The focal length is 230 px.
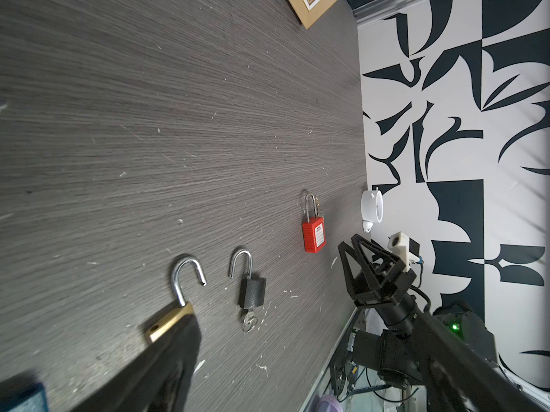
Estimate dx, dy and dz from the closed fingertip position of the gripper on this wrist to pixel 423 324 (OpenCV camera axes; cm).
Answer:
(4.5, -0.5, -1.2)

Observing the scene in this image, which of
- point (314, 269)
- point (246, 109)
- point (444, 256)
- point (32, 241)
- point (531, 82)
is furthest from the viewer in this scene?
point (444, 256)

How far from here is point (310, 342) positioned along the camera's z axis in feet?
1.271

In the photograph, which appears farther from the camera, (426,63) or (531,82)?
(426,63)

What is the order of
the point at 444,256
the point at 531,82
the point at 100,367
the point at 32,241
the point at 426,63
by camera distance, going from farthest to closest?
1. the point at 444,256
2. the point at 426,63
3. the point at 531,82
4. the point at 100,367
5. the point at 32,241

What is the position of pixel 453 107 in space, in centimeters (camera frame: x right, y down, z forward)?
(48.0, -24.7, 55.4)

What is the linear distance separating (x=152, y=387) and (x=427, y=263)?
2.566 feet

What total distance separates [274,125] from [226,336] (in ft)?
0.794

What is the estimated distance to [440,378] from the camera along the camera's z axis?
75mm

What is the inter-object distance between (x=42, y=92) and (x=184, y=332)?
15.2cm

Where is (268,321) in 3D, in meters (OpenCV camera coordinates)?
(-0.006, 0.138, 0.303)

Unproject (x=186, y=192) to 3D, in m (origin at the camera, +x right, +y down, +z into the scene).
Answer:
(-0.076, -0.011, 0.215)

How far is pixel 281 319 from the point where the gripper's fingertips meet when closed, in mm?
249

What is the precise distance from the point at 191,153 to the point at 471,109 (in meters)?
0.691

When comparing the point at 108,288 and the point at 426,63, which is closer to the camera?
the point at 108,288

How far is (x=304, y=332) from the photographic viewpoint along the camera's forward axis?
0.370 m

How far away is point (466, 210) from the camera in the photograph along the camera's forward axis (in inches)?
22.67

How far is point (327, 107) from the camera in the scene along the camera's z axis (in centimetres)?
44.4

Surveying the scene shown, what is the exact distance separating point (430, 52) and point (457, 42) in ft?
0.207

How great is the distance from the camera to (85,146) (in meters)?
0.162

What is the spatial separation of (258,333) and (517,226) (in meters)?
0.681

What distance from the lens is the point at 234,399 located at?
25.9 centimetres

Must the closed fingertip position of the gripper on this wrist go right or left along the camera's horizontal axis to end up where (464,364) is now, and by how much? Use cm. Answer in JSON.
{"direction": "right", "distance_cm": 4.2}

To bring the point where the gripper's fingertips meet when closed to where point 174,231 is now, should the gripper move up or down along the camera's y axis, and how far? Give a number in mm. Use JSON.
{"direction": "up", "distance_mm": 28}

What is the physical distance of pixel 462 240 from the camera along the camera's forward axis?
0.594 meters

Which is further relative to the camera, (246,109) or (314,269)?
(314,269)

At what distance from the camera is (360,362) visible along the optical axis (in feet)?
1.549
